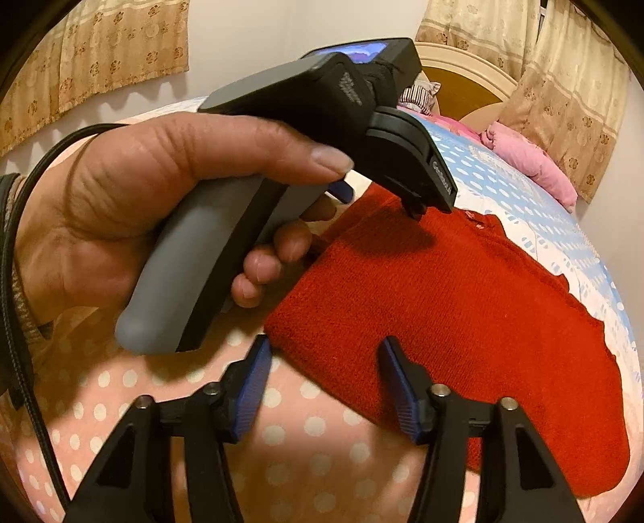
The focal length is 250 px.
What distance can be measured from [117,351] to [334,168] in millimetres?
141

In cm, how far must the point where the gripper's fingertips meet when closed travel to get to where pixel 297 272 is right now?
5.0

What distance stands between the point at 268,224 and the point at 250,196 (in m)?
0.019

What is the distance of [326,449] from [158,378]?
87mm

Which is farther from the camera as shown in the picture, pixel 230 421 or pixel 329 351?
pixel 329 351

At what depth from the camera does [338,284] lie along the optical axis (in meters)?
0.132

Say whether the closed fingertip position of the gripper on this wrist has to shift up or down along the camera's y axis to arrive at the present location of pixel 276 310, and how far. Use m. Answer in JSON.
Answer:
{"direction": "up", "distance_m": 0.021}

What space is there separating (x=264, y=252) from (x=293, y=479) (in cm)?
10.0

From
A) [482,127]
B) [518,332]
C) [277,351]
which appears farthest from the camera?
[482,127]

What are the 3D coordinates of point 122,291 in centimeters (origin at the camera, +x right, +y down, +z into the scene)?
(-7.3, 0.5, 6.7)

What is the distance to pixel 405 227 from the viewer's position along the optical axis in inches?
6.78

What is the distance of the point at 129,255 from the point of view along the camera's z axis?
67 mm

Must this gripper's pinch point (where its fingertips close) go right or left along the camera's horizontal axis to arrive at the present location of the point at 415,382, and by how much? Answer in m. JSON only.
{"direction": "right", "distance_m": 0.032}

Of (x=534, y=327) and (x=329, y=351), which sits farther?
(x=534, y=327)

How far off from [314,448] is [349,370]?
41mm

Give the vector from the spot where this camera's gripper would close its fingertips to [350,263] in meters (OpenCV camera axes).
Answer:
(0.013, -0.045, 0.011)

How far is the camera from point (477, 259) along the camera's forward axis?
0.188 metres

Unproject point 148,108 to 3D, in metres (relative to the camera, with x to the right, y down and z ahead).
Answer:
(-1.074, -1.038, 0.942)

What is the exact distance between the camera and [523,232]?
0.289m

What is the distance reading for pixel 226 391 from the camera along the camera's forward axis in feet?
0.243

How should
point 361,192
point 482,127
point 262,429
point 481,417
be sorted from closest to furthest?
1. point 481,417
2. point 262,429
3. point 361,192
4. point 482,127

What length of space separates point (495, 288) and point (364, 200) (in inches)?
5.62

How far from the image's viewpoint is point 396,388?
0.286 ft

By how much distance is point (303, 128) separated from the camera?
73 millimetres

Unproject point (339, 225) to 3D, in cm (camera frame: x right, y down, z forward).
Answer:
(1.2, -4.2, 19.3)

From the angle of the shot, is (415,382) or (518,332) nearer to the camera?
(415,382)

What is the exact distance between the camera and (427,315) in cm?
13.2
